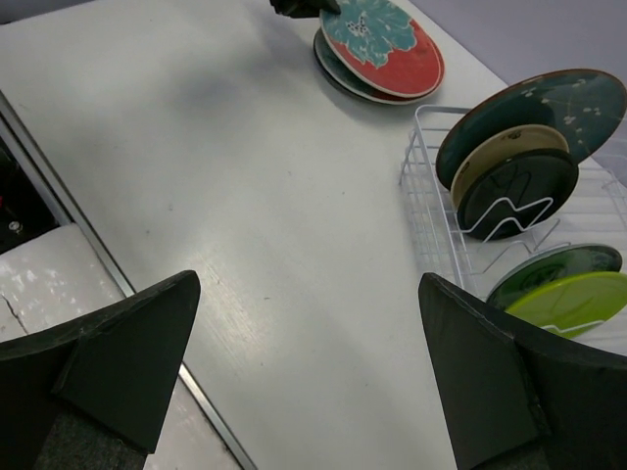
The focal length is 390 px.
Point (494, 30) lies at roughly 66.7 cm from the camera.
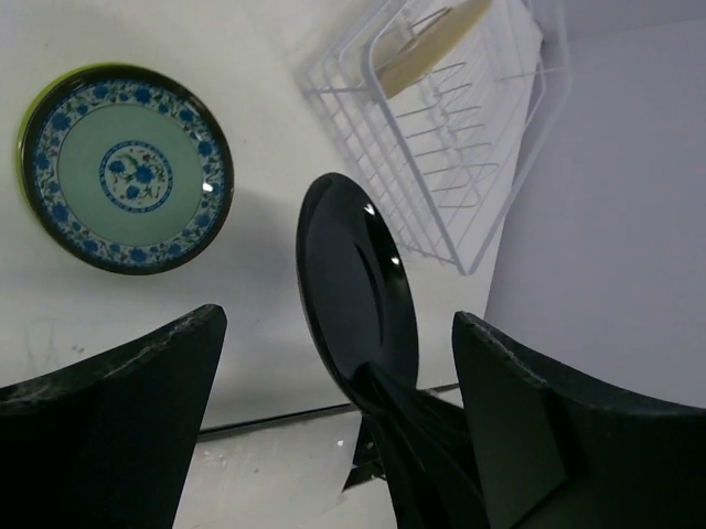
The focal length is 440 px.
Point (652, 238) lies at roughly 72.5 cm from the camera.
